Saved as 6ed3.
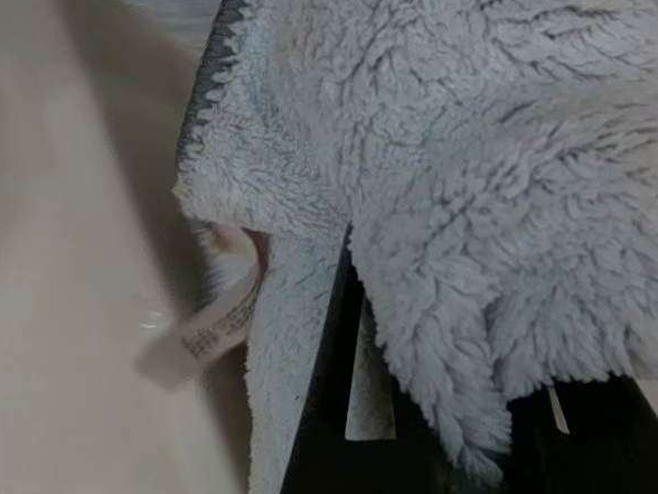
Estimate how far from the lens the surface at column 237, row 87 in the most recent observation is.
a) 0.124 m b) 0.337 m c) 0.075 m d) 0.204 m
a
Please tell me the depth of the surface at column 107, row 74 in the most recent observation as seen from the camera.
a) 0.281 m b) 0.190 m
b
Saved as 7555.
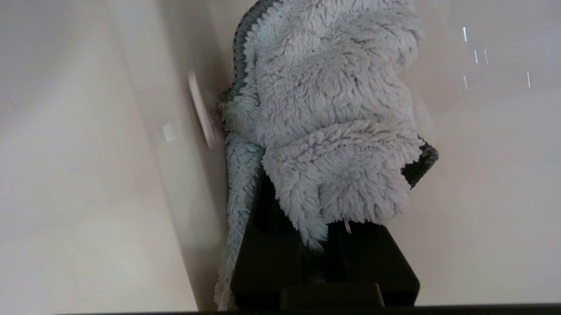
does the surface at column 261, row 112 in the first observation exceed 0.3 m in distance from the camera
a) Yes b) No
b
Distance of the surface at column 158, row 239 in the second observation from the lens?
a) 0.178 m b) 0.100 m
a
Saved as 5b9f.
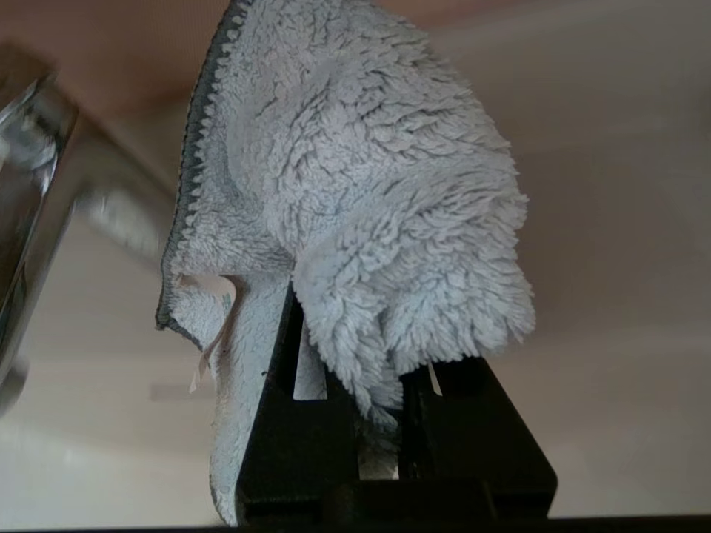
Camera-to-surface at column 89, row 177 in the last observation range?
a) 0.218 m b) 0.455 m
a
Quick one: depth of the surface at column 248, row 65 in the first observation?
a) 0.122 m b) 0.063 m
a
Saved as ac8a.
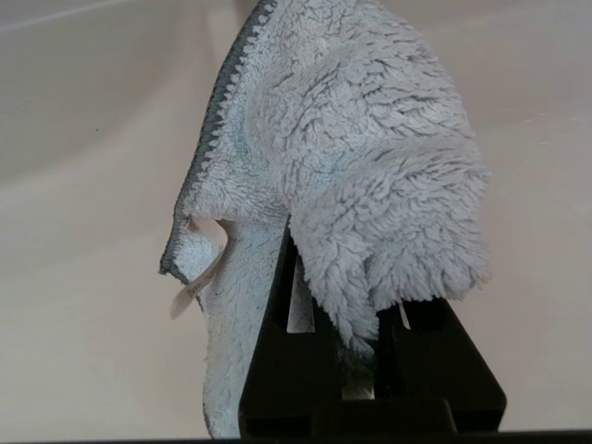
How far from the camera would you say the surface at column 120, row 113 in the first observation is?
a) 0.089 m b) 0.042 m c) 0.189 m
c
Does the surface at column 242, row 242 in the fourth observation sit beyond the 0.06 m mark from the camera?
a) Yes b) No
a
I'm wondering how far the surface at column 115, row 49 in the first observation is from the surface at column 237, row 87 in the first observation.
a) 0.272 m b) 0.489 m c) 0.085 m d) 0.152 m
c
